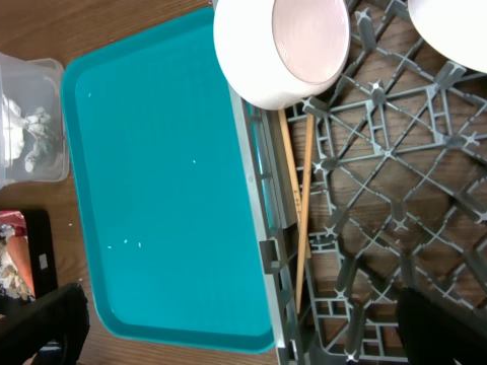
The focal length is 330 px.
<question>move needed by the fingertips to reach the white bowl at (280, 37), gripper frame</question>
<answer>Right: 2.6 centimeters; up: 6.7 centimeters; forward: 18.2 centimeters.</answer>
<question>how far till the fingertips are even with the teal tray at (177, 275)</question>
<answer>27.8 centimeters.</answer>
<question>Where does the teal tray sit, left or right, with respect to the gripper?</question>
<answer>Left.</answer>
